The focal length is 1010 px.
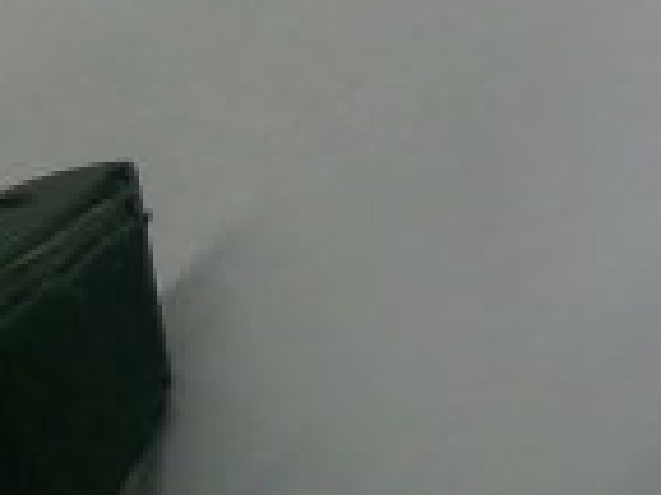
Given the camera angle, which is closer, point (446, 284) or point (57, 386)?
point (57, 386)

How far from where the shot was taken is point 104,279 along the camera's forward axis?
8.8 centimetres

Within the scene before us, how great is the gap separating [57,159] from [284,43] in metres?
0.03

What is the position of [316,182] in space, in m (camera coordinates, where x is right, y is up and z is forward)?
(-0.001, 0.007, 0.114)

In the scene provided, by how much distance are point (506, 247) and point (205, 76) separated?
41mm

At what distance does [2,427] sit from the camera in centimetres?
7.7

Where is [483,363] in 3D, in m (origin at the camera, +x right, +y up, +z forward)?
(0.016, -0.012, 0.102)

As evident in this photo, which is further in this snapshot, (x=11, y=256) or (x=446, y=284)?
(x=446, y=284)

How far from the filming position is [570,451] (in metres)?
0.10

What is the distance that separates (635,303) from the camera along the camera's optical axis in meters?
0.10

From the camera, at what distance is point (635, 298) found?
0.334 feet

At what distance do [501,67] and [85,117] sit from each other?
0.05m

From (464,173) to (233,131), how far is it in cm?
2.7

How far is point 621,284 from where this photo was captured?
0.10 metres

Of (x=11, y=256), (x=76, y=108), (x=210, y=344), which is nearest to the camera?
(x=11, y=256)

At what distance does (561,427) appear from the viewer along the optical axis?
0.10 metres

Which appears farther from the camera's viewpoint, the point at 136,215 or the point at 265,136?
the point at 265,136

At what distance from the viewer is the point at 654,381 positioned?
98 mm

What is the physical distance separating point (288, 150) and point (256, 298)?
0.02 m

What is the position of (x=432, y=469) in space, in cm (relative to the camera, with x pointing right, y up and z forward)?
(1.0, -2.2, 9.9)

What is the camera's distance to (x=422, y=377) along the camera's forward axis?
0.337 feet

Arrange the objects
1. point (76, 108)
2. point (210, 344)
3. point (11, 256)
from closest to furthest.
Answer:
point (11, 256), point (210, 344), point (76, 108)
